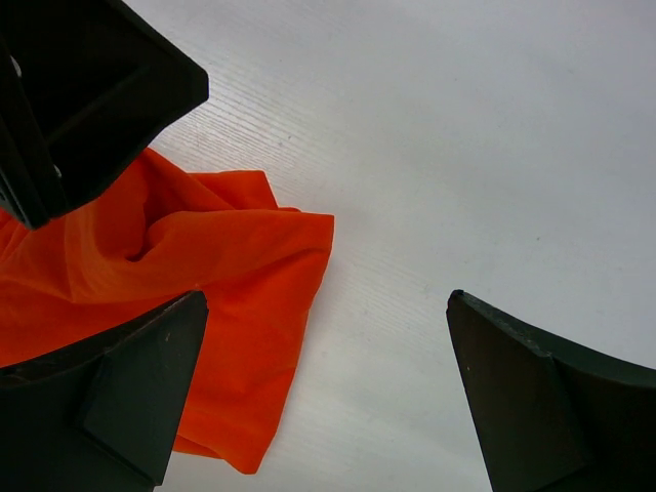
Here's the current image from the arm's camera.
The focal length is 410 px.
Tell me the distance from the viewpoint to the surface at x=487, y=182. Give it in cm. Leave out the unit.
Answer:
30.0
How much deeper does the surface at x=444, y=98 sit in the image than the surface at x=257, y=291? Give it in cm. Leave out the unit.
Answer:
7.2
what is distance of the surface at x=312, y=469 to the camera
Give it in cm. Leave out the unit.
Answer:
26.3
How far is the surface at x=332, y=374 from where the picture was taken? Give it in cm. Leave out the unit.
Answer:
27.0
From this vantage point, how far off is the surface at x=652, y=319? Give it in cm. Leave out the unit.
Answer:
31.4
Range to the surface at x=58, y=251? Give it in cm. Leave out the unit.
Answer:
19.8
